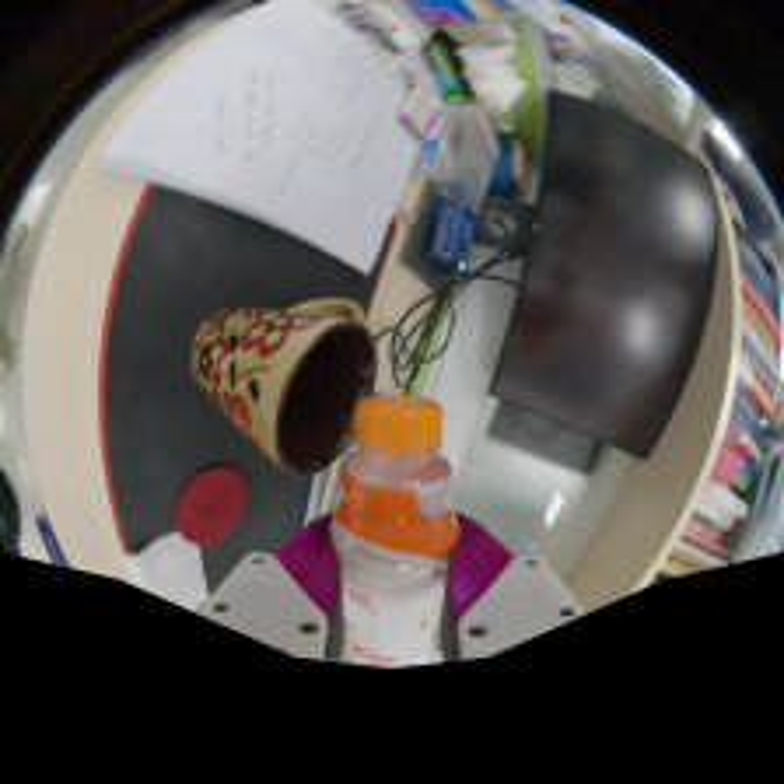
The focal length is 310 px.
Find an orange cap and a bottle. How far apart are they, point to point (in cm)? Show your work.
Orange cap: at (386, 421), depth ≈ 9.9 cm
Bottle: at (397, 530), depth ≈ 10.0 cm
Offset across the image ≈ 3.9 cm
Depth offset = 10.0 − 9.9 = 0.1 cm
Total distance = √(offset across the image² + depth offset²) = √(3.9² + 0.1²) = 3.9 cm
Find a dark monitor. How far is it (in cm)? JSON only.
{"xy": [607, 323], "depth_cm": 35.4}
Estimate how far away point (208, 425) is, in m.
0.20
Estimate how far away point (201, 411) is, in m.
0.19
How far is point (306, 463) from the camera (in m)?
0.16
